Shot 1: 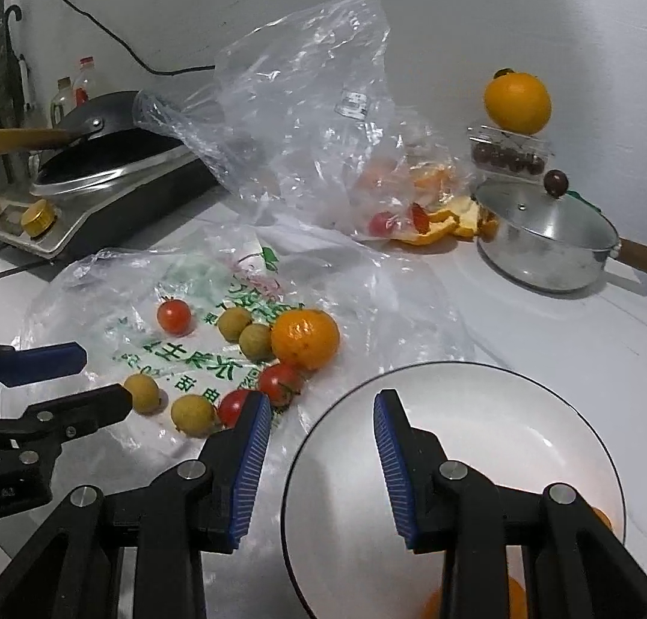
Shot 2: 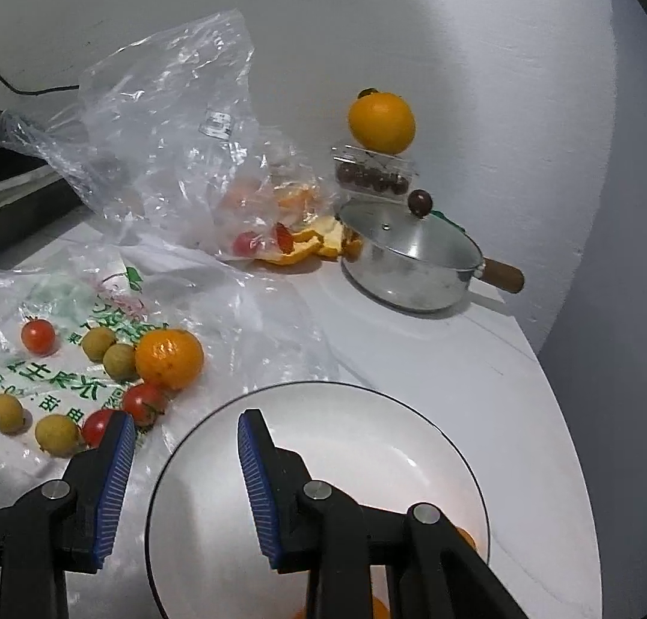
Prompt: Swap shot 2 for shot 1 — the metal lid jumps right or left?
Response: Right

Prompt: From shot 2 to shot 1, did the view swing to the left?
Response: Yes

